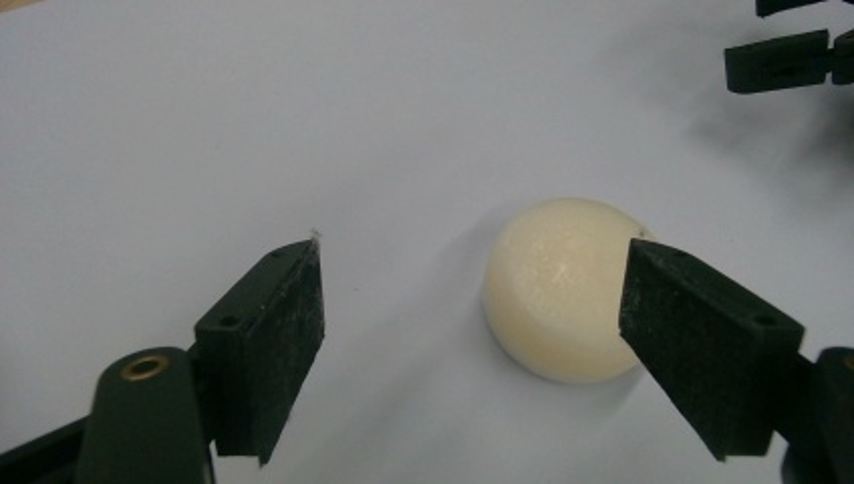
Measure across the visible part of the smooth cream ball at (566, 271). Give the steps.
Real size: about 6.6 cm
Edge pixels: (554, 378), (575, 198)
Apparent size = sqrt((575 - 554)^2 + (378 - 198)^2) = 181 px
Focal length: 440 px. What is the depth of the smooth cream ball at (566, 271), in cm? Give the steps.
Distance = focal length * real size / apparent size = 440 * 6.6 / 181 = 16.0 cm
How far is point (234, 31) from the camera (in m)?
0.278
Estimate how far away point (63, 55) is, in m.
0.257
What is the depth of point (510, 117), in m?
0.242
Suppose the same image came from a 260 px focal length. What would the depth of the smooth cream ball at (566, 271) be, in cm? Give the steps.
Distance = focal length * real size / apparent size = 260 * 6.6 / 181 = 9.5 cm
